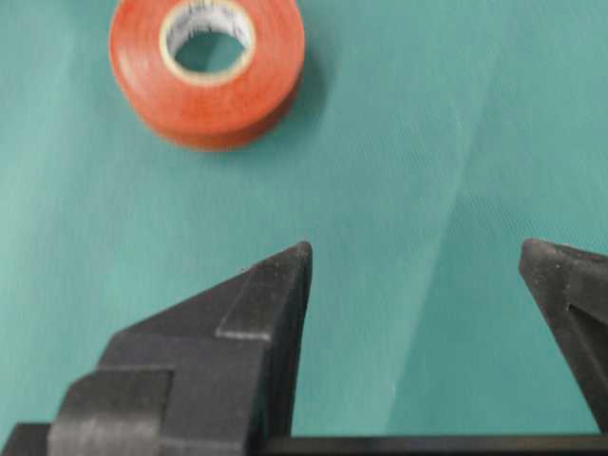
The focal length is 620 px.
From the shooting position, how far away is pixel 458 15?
25.8 cm

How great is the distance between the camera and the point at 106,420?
0.073 metres

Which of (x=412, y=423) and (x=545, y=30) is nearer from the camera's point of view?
(x=412, y=423)

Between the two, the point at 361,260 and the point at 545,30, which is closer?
the point at 361,260

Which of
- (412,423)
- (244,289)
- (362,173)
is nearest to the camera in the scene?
(244,289)

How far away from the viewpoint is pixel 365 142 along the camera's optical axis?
0.243 m

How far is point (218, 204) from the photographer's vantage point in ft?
0.773

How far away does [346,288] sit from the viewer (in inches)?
8.98

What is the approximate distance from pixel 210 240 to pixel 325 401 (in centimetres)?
7.2

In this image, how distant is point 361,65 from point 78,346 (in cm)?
15.4

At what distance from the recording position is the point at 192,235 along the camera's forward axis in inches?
9.14

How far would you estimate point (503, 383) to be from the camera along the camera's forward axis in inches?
8.67

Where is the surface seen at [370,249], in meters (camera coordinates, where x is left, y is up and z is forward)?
(-0.027, -0.005, 0.232)

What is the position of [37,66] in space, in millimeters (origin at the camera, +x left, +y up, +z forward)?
(106, 69, 249)

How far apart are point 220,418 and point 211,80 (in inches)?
6.94

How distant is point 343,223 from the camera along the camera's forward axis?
0.234 metres

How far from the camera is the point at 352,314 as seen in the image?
0.226m

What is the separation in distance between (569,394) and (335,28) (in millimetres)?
168

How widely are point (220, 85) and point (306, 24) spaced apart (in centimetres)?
5.3

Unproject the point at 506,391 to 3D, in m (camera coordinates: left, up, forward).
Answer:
(-0.074, -0.055, 0.219)

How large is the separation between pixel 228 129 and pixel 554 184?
127mm

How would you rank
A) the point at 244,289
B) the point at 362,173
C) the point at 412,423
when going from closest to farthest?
the point at 244,289, the point at 412,423, the point at 362,173

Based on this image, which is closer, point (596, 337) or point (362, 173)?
point (596, 337)
